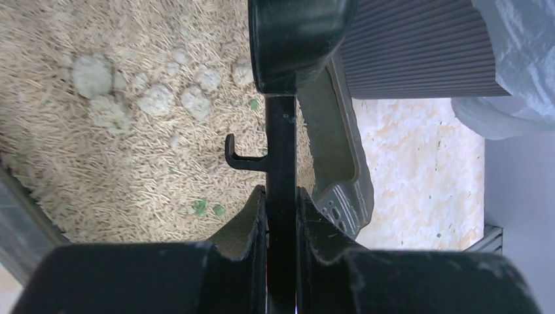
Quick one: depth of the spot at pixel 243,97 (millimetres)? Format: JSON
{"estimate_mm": 263}
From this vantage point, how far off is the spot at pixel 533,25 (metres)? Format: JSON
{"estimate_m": 0.132}
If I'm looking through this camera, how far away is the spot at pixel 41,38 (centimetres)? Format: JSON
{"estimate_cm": 17.9}
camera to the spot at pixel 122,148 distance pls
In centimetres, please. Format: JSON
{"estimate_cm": 21.0}
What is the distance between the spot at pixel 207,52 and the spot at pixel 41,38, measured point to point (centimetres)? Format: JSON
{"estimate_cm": 11.1}
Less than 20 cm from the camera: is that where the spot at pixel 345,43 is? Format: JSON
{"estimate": false}
